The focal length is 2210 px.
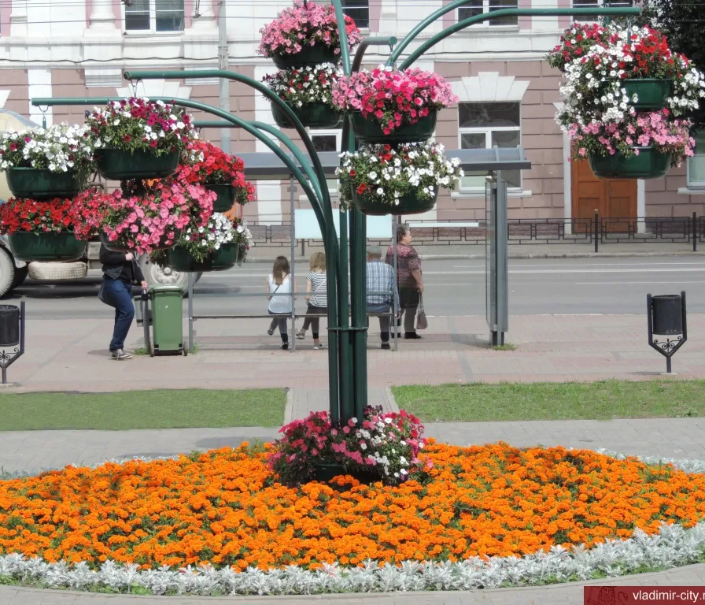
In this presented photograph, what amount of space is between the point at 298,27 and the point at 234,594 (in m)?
5.26

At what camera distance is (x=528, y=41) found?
2452 inches

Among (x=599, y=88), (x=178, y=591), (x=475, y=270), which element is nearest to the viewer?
(x=178, y=591)

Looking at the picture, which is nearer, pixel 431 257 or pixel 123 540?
pixel 123 540

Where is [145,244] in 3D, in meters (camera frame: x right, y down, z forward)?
(-1.26, -0.35, 13.43)

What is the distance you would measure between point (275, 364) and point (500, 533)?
14305 mm

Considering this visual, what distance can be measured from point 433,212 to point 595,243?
5251mm

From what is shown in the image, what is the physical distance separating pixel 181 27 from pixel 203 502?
49.2m

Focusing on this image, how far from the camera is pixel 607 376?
2447cm

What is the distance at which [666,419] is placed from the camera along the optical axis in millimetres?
20218

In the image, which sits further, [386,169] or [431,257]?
[431,257]

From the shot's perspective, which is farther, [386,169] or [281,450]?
[281,450]

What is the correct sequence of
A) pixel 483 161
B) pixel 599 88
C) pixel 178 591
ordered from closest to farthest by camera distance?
pixel 178 591 → pixel 599 88 → pixel 483 161

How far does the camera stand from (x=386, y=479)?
15.0 m

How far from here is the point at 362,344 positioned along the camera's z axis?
1524 centimetres

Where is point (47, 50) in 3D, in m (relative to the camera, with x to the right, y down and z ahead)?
(-8.58, -7.08, 62.21)

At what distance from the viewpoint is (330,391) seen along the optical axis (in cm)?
1528

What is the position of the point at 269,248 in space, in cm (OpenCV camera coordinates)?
(-224, -146, 5967)

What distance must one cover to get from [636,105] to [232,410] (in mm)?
8321

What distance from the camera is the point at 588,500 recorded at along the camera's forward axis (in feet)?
48.0

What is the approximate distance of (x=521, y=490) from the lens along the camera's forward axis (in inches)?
581

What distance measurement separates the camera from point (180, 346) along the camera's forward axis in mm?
28714

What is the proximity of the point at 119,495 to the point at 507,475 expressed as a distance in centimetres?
276
